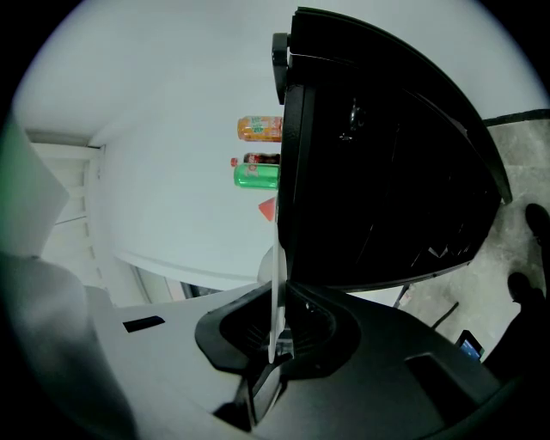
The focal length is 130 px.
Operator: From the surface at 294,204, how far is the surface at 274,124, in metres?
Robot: 0.218
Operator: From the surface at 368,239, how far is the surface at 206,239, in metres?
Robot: 0.670
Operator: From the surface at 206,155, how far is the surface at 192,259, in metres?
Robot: 0.547
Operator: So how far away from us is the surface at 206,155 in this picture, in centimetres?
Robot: 48.5
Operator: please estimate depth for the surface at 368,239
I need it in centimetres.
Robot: 22.2
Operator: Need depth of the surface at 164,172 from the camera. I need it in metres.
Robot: 0.504
